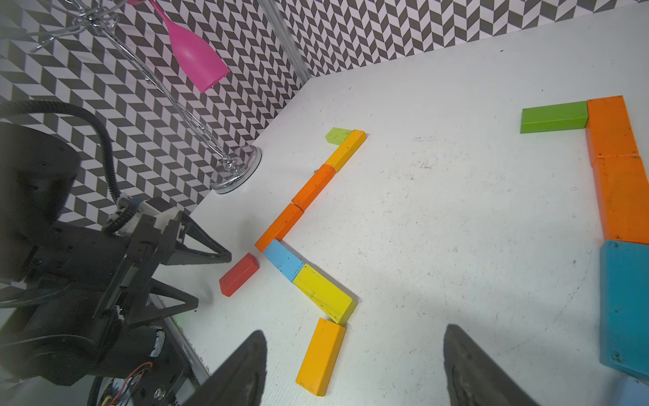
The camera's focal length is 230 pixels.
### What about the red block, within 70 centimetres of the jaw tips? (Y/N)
Y.

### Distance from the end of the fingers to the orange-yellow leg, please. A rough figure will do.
15 centimetres.

